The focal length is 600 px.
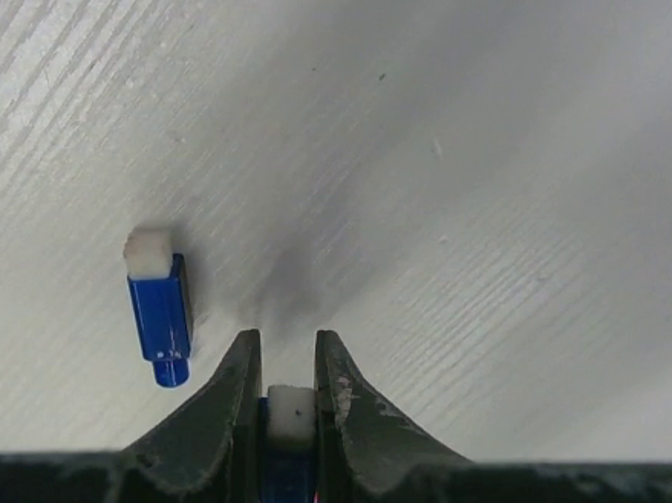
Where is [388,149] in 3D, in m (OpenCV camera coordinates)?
(0.012, -0.023, 0.138)

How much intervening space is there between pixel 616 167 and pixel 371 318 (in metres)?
0.07

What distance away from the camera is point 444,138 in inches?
5.44

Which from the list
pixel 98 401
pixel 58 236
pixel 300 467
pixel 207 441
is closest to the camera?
pixel 207 441

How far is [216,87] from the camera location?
0.416ft

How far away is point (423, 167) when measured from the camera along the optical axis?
0.14 meters

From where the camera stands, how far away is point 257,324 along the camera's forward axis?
0.15 metres

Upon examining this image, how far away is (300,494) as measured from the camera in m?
0.11

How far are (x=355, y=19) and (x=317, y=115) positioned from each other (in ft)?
0.07

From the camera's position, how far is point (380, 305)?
0.513 ft

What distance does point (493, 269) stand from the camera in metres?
0.16

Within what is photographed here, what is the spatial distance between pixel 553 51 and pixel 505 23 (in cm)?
1.3

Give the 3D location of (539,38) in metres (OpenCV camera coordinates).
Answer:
(0.043, -0.045, 0.131)

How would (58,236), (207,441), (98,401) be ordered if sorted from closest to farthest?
(207,441) < (58,236) < (98,401)

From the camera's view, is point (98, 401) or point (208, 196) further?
point (98, 401)

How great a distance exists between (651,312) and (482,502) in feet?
0.51

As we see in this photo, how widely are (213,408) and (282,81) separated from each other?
71 mm

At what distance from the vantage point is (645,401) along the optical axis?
0.601 ft

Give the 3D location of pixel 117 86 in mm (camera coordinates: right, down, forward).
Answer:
(-46, -35, 124)

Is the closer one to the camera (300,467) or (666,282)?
(300,467)

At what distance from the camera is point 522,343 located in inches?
6.60

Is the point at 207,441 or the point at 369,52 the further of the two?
the point at 369,52
